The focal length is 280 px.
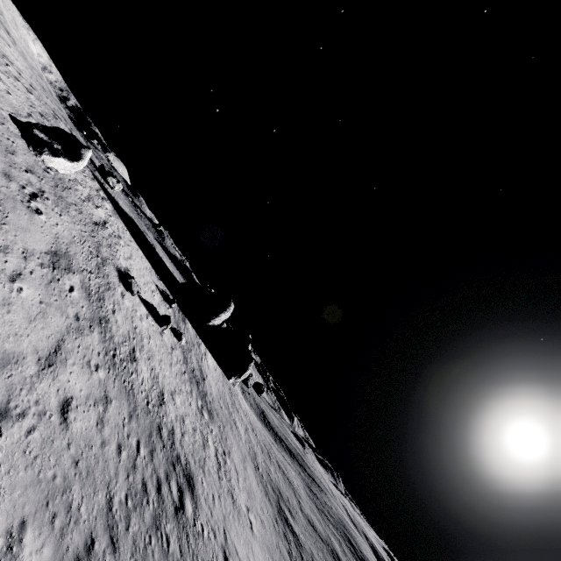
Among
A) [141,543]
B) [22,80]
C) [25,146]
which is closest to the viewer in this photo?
[141,543]

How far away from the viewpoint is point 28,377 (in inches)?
365

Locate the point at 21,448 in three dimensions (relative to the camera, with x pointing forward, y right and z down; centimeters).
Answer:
(780, -720, 467)

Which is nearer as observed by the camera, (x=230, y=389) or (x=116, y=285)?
(x=116, y=285)

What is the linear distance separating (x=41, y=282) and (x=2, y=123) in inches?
426

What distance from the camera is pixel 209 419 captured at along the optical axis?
27672 mm

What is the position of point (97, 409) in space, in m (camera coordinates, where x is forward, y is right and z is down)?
(11.88, -7.74, 5.48)

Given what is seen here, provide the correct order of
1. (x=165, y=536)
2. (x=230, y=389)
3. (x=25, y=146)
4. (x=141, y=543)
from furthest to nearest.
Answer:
(x=230, y=389) > (x=25, y=146) > (x=165, y=536) > (x=141, y=543)

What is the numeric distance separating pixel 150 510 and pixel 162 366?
1182cm

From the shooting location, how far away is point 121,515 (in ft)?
32.8

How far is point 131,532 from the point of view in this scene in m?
9.98

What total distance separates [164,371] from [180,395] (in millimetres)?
2553

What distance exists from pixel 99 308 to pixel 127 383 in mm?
4814

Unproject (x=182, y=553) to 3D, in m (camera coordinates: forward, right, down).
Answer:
(12.05, -4.20, 11.73)

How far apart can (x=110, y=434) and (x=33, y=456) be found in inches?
160

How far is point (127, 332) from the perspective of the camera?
19.0 metres

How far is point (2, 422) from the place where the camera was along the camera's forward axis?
7.66m

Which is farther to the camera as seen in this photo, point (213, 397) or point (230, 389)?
point (230, 389)

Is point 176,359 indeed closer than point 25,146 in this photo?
No

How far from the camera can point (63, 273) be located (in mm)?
14602

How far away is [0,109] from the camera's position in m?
16.4

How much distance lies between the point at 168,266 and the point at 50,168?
30.9 meters

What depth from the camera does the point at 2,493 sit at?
6.74 metres
